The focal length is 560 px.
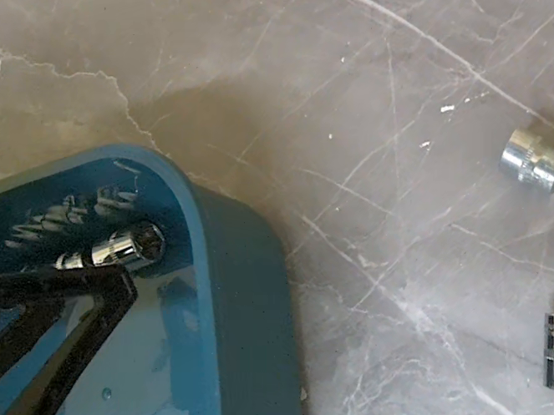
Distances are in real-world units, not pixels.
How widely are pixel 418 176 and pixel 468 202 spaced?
0.084ft

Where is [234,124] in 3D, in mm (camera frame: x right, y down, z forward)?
(-17, -39, 302)

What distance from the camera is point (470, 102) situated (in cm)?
23.0

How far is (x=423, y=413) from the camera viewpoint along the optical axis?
8.75 inches

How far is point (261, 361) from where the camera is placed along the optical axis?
22.7 cm

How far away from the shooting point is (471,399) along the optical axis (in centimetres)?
21.1

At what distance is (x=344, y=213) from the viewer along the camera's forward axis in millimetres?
257

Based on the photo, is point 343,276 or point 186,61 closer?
point 343,276

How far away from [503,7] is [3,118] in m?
0.308

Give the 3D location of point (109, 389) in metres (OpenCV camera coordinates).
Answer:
(-0.076, 0.084, 0.316)

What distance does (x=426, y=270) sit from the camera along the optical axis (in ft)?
0.756

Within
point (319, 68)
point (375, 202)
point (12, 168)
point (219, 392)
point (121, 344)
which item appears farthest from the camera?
point (12, 168)

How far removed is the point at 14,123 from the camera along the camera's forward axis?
398 millimetres

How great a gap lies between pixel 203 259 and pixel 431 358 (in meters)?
0.096

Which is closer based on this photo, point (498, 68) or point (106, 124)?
point (498, 68)

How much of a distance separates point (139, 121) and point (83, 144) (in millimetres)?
41

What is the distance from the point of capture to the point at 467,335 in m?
0.216

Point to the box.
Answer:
[237,311]
